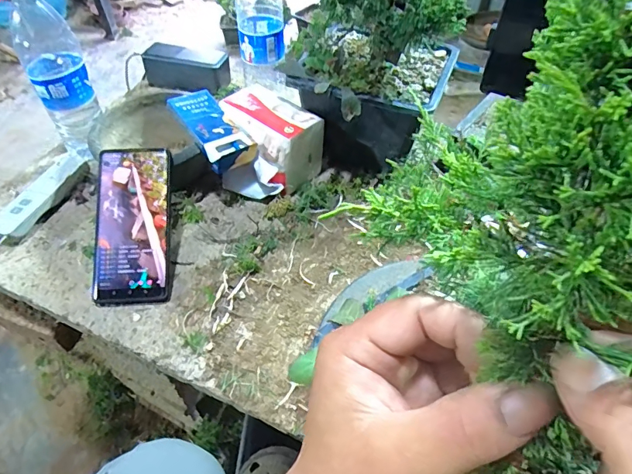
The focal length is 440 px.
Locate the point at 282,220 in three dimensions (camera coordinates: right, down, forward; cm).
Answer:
(-4.1, -2.0, 52.8)

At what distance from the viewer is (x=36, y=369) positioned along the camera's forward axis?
1095mm

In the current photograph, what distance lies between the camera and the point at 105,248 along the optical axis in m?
0.458

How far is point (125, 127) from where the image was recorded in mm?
571

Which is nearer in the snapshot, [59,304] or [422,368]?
[422,368]

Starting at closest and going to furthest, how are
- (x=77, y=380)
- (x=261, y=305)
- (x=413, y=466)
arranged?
1. (x=413, y=466)
2. (x=261, y=305)
3. (x=77, y=380)

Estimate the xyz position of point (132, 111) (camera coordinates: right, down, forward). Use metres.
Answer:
(-0.240, -0.164, 0.570)

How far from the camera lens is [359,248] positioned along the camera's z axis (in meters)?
0.503

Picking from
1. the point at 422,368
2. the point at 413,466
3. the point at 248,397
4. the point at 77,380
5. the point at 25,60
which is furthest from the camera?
the point at 77,380

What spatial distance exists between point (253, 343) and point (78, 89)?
1.235ft

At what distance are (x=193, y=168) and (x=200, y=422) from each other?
62.3 cm

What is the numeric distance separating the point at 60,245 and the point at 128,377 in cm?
47.1

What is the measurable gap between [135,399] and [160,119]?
0.731 m

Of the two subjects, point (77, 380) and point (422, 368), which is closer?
point (422, 368)

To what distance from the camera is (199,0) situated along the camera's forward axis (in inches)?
91.96

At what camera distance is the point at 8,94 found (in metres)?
1.642

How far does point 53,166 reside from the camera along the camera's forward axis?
0.568m

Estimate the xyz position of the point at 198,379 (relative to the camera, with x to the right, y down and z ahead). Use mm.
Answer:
(-109, 133, 407)

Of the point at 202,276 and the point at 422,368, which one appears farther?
the point at 202,276

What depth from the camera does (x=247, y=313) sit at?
0.449 m

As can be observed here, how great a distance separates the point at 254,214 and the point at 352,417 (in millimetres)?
389

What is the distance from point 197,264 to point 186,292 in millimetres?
37

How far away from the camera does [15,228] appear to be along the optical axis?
0.498 meters
